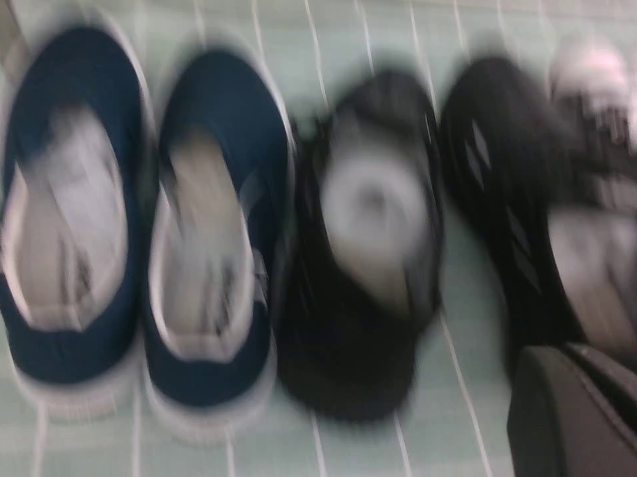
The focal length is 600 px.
How much distance separates the camera from the spot at pixel (527, 113)? [centimetres] 38.4
Depth ordering question: the spot at pixel (504, 94) in front of the spot at pixel (394, 356) relative to the camera? No
How far would I have to move to get from the spot at pixel (527, 113) to the spot at pixel (337, 118) in a straight line? [centimetres] 12.3
What distance is the spot at pixel (189, 442) from the camera at? [centimetres] 32.5
Estimate the real-world distance between the spot at pixel (394, 356) and the spot at pixel (504, 94). [centimetres] 19.1
